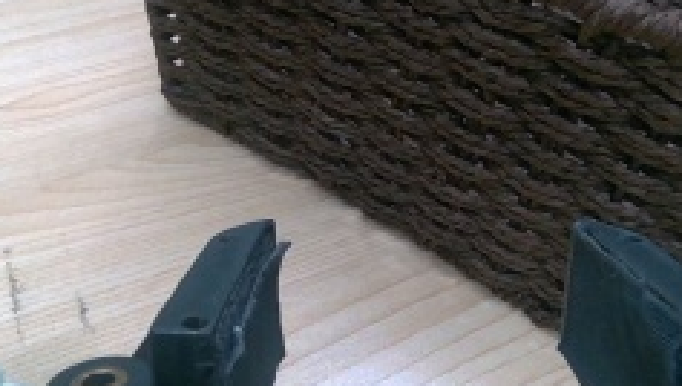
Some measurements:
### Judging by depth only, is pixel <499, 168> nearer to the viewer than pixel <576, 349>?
Nope

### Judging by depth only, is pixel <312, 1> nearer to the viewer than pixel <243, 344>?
Nope

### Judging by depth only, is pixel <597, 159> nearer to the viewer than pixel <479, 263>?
Yep

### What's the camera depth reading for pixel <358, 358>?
Around 21.4 cm.

